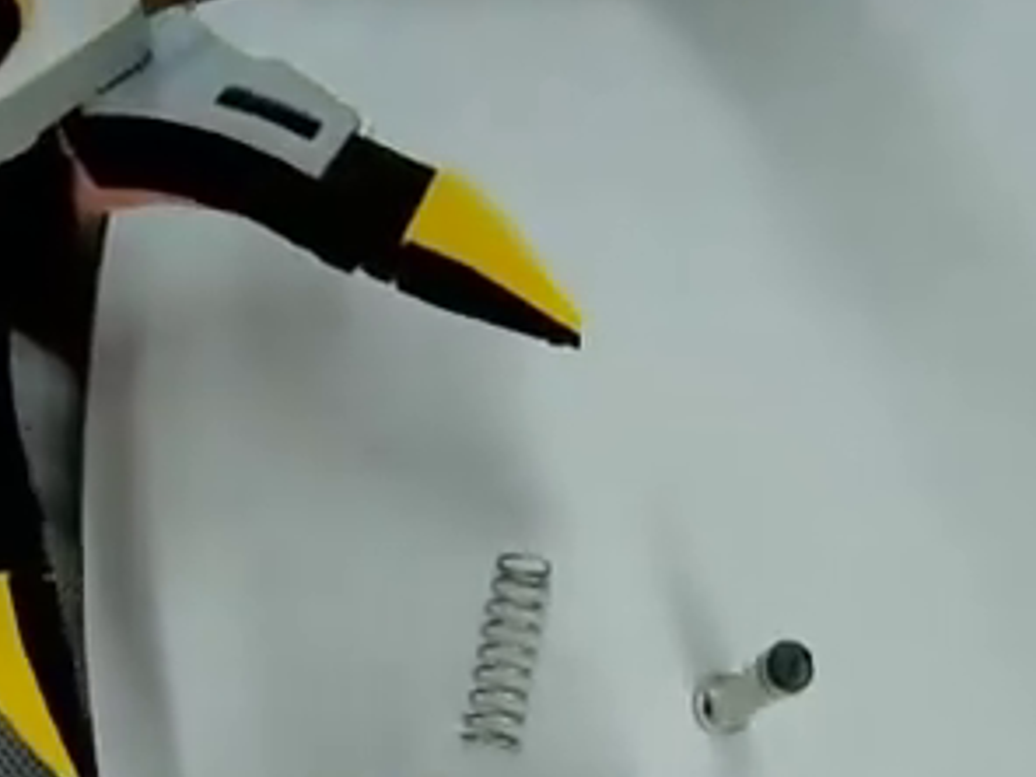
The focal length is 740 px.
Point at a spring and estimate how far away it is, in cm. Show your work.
Position in the image: (495, 715)
Opposite edges: (489, 747), (525, 555)
Size in pixels = √((525 − 489)² + (747 − 555)²) = 195 px
Physical size ≈ 5.5 cm
Distance = focal length × physical size ÷ size in pixels = 740 × 5.5 ÷ 195 = 20.9 cm
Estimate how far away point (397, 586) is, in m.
0.21
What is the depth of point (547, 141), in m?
0.29
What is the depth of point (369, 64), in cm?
32.5
